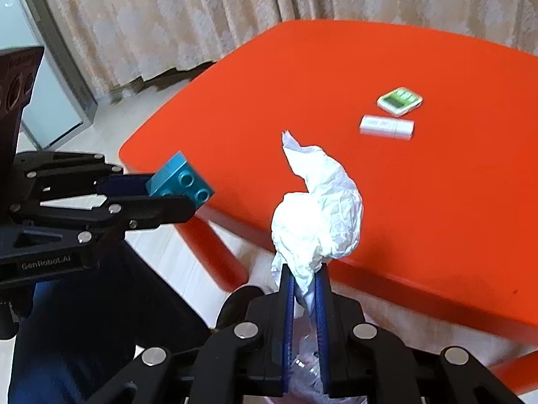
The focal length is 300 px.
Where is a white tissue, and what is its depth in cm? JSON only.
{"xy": [316, 225], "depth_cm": 11.6}
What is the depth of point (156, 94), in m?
1.665
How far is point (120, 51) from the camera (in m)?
1.392
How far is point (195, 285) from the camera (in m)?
0.773
